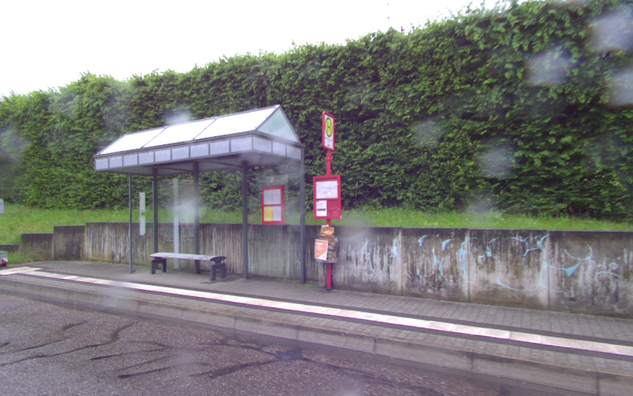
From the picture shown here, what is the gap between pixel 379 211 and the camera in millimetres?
8882

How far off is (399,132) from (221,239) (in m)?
4.54

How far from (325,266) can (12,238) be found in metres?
10.4

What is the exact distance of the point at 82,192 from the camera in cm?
1331

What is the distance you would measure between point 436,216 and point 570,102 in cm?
290

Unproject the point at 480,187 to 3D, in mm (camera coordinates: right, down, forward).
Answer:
(3184, -195, 8141)

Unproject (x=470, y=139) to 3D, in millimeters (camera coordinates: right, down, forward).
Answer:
(2957, -1104, 8068)

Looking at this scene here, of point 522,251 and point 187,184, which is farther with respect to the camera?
point 187,184

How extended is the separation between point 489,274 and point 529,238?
0.72m

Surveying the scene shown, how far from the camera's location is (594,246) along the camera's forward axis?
5468 mm

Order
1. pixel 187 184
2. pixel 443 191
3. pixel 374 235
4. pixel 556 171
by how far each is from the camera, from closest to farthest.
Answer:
pixel 374 235
pixel 556 171
pixel 443 191
pixel 187 184

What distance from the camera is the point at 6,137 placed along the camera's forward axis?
14626 millimetres

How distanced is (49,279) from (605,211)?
10861mm

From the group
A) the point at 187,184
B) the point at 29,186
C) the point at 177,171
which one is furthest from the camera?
the point at 29,186

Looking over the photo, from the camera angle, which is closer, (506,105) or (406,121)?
(506,105)

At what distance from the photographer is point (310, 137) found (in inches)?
385

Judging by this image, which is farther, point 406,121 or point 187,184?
point 187,184

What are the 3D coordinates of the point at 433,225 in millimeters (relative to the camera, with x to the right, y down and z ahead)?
(1878, 438, 6657)

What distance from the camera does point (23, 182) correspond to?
50.0ft

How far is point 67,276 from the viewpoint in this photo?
8.80 metres

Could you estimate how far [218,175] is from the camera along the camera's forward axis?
1100 centimetres

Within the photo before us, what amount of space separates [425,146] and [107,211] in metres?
10.4

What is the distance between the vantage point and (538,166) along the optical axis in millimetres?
7675
